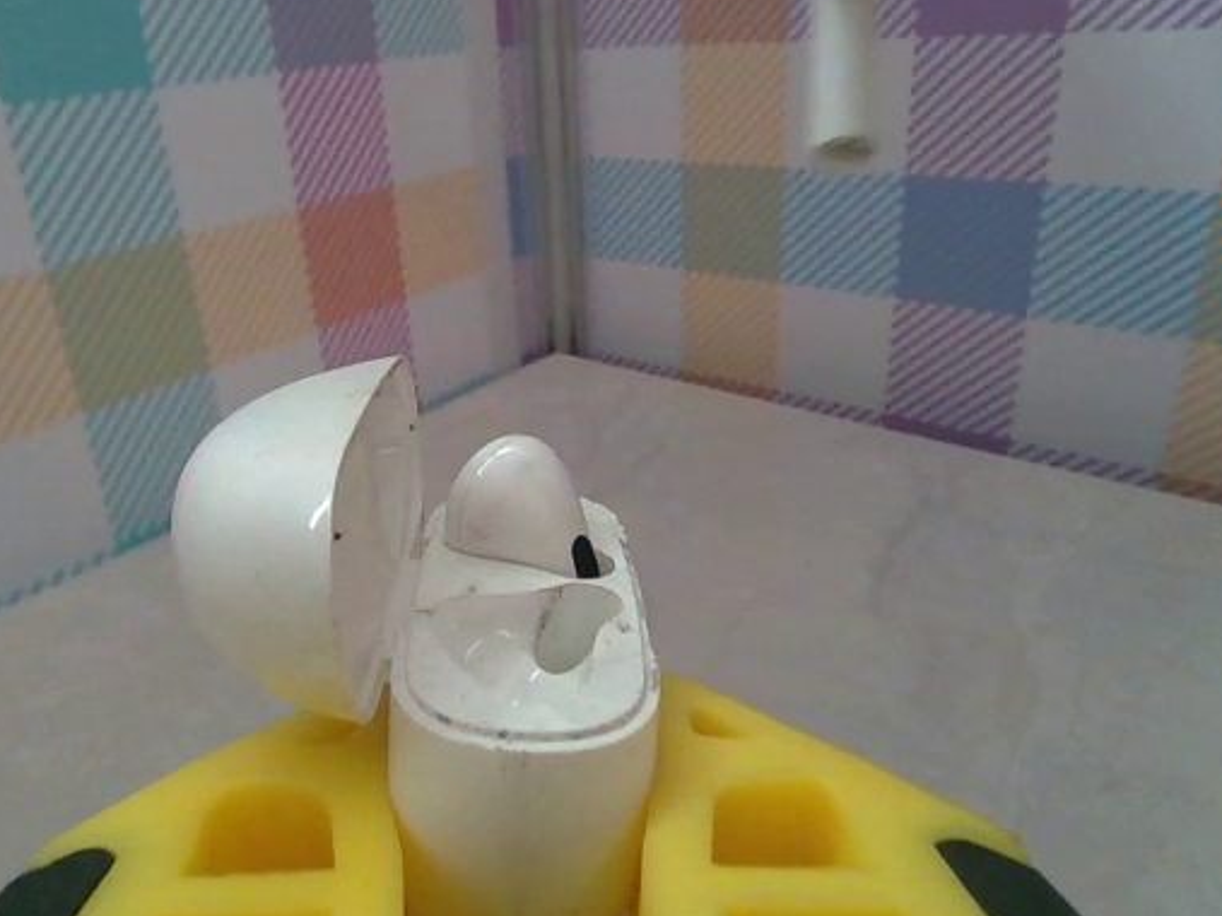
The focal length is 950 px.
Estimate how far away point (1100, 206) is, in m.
0.571
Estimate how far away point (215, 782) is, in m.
0.068
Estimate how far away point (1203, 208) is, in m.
0.536
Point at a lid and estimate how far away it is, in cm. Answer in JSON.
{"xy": [297, 507], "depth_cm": 6.4}
